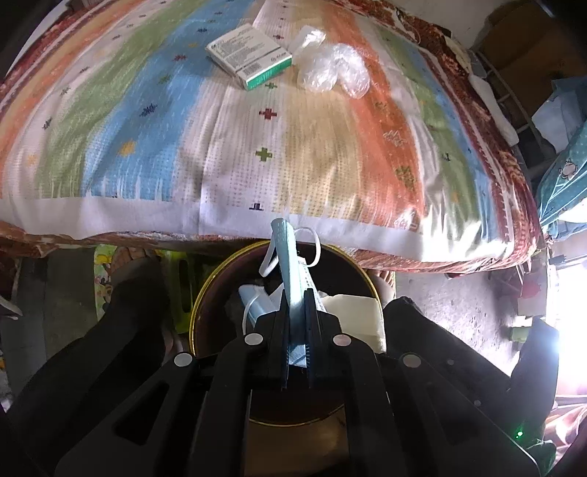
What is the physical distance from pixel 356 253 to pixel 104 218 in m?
0.319

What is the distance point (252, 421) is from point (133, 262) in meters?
0.370

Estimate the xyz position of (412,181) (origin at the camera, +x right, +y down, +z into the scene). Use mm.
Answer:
(164, -88, 283)

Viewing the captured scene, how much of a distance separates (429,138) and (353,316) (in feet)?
1.183

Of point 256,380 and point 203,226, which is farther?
point 203,226

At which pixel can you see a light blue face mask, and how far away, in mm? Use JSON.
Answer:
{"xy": [291, 264], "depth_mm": 118}

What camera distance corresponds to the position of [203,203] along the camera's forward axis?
0.199 meters

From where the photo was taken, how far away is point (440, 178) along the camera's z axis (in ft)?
1.049

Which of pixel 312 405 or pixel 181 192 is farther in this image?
pixel 312 405

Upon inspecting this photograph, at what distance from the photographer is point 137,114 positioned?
177 millimetres

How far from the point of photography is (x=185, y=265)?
52.7 cm

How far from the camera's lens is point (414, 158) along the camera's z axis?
298 mm

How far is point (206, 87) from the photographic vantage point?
0.211 metres

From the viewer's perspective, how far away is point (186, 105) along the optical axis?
0.644 ft

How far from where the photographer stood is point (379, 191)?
254mm

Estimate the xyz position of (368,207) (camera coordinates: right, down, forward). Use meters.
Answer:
(0.084, -0.041, 0.253)

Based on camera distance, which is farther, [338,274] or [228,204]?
[338,274]

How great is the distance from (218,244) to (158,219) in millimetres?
82

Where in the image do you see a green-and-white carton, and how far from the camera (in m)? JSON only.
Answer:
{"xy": [249, 57], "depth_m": 0.203}
